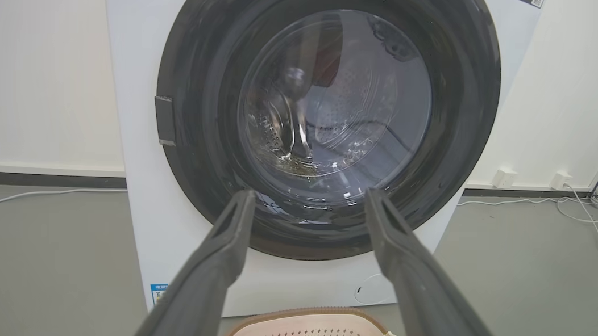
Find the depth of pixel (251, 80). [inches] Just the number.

14.5

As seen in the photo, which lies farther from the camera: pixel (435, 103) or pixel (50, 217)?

pixel (50, 217)

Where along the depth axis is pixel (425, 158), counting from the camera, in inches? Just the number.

17.3

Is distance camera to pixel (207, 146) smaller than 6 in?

no

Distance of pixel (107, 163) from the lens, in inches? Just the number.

40.2

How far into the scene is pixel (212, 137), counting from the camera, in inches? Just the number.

14.9

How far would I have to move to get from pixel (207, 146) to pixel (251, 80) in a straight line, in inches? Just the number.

4.2

